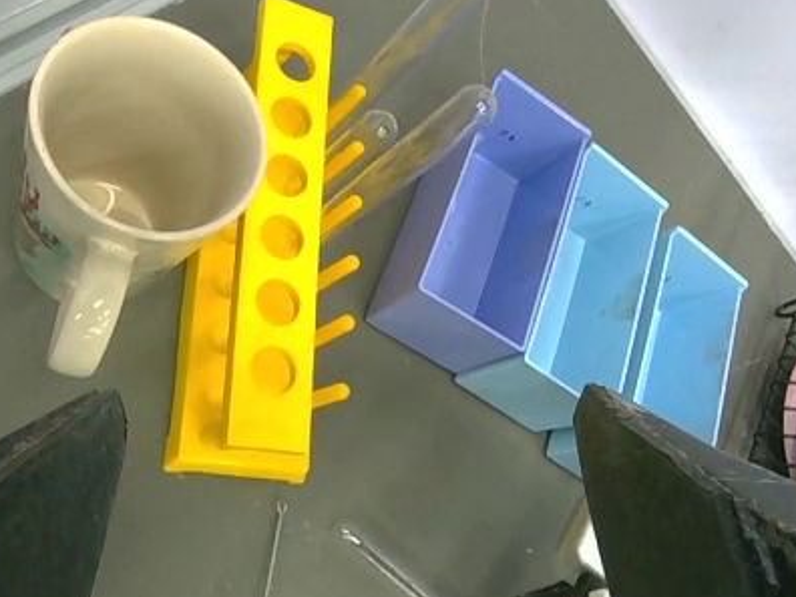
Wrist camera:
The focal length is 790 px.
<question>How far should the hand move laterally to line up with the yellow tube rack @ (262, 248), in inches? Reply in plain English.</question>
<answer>The off-center distance of the yellow tube rack @ (262, 248) from the gripper centerline is 1.5 inches to the left.</answer>
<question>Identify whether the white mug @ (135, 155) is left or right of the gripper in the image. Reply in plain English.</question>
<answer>To grasp the white mug @ (135, 155), the jaws have to slide left.</answer>
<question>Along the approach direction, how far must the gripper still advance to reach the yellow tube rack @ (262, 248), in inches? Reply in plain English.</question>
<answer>Ignoring sideways offset, the yellow tube rack @ (262, 248) is ahead of the fingertips along the gripper's axis by 6.7 inches.</answer>
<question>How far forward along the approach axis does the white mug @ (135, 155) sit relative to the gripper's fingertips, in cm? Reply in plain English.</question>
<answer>Along the gripper's pointing direction, the white mug @ (135, 155) lies ahead of the fingertips by 22.9 centimeters.</answer>
